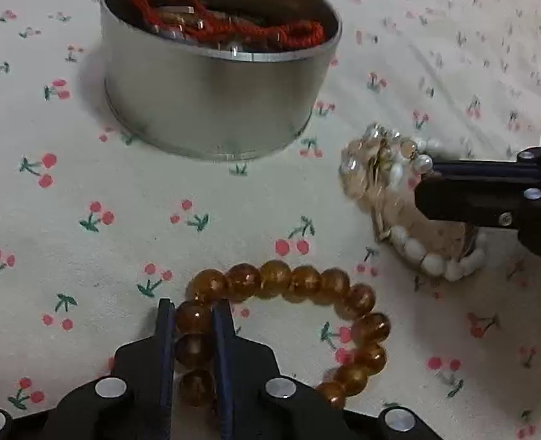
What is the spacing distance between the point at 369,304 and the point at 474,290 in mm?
57

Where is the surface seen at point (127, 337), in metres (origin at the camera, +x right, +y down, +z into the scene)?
(-0.045, 0.038, 0.117)

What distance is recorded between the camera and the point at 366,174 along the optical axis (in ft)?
0.56

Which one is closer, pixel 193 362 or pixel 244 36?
pixel 193 362

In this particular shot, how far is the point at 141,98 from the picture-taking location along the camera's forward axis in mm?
134

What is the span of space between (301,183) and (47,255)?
10.1 centimetres

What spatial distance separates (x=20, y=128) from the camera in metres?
0.13

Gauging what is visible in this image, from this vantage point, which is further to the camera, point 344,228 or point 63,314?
point 344,228

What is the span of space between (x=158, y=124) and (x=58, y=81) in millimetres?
61

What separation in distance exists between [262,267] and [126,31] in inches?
3.67

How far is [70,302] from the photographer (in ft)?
0.38

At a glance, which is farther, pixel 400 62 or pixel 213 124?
pixel 400 62

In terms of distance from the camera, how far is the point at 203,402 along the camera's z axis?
11.0cm

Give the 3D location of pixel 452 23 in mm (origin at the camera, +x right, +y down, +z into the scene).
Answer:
(148, -146, 252)

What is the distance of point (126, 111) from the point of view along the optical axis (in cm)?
14.4

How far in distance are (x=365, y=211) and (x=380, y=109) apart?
0.205 ft

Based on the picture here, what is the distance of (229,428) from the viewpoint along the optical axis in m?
0.07

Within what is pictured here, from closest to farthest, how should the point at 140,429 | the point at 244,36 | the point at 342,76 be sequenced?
the point at 140,429 < the point at 244,36 < the point at 342,76

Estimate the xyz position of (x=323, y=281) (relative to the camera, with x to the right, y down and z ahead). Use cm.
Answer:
(1.9, 2.2, 13.8)

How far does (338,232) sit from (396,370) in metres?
0.06

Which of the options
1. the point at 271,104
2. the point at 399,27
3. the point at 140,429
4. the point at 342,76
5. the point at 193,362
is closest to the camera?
the point at 140,429

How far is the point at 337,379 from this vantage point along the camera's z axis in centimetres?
12.4

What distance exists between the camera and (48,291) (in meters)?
0.12
